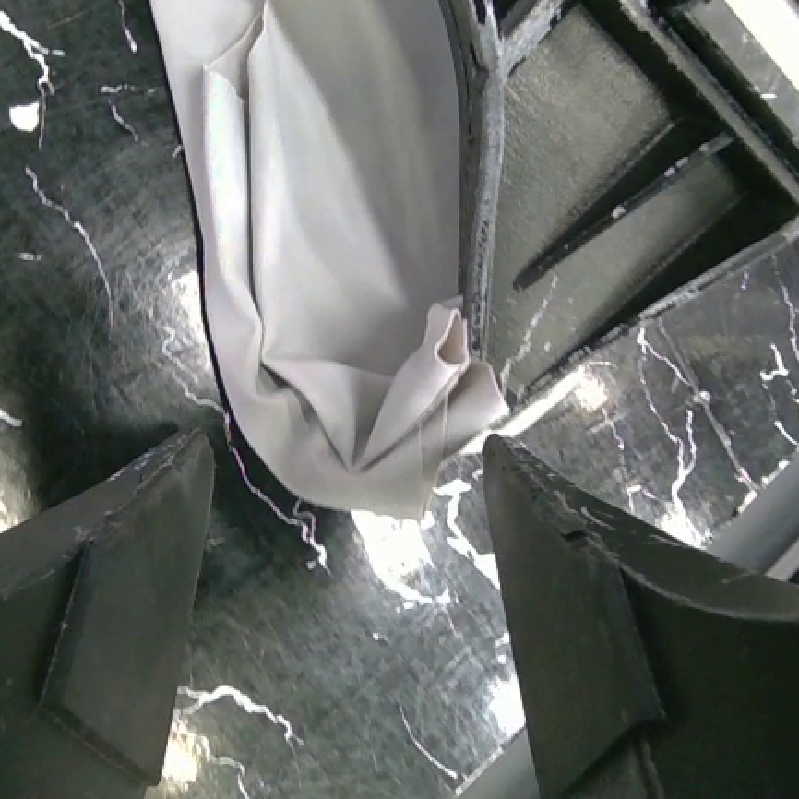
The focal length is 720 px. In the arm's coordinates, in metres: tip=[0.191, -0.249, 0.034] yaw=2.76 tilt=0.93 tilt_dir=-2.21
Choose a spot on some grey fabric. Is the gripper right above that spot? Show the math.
Grey fabric: pixel (307, 50)
Where the gripper would land: (323, 446)
Offset right in the image: about -0.006 m
Offset up in the image: about 0.092 m
Image right, in the arm's axes = (cos(yaw), sin(yaw)) = (cos(2.76), sin(2.76)) = (-0.928, 0.372)
Image up, in the arm's axes = (-sin(yaw), cos(yaw)) = (-0.372, -0.928)
Move = offset right * image right + offset up * image up = -0.006 * (-0.928, 0.372) + 0.092 * (-0.372, -0.928) = (-0.029, -0.088) m
New position = tip + move = (0.191, -0.249) + (-0.029, -0.088) = (0.162, -0.337) m
Distance to move = sqrt((-0.029)^2 + (-0.088)^2) = 0.093 m
Lined up (within 0.02 m)? 0.093 >= 0.02, so no
